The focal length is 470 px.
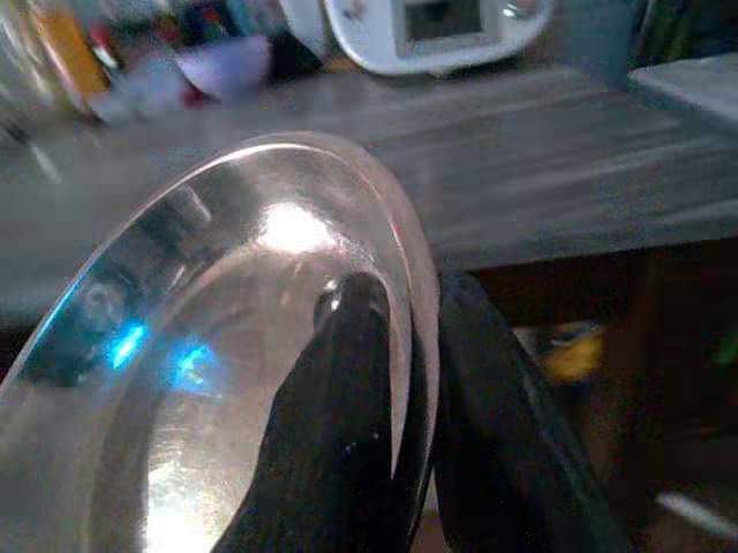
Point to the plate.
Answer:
[209, 379]

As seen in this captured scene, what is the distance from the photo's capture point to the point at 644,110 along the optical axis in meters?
0.359

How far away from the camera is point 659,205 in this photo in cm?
25.2

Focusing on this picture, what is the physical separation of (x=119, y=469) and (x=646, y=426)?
375mm

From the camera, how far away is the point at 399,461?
70 mm

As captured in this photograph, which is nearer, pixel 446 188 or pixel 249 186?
pixel 249 186

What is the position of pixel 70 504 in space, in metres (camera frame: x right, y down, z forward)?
(-0.096, 0.074, 0.149)

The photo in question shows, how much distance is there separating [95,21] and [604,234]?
733 mm

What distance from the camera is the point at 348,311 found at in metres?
0.079

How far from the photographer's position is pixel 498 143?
354 mm

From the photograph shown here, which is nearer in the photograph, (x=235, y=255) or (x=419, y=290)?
(x=419, y=290)

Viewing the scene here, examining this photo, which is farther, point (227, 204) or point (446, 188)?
point (446, 188)

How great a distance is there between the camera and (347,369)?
68 millimetres

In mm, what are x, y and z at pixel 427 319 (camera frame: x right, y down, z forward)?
(10, 8, 81)

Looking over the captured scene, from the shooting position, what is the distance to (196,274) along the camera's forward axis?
0.598 feet

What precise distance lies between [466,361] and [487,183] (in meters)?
0.250

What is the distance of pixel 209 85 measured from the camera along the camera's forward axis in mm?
641

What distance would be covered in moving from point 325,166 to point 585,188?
0.672ft
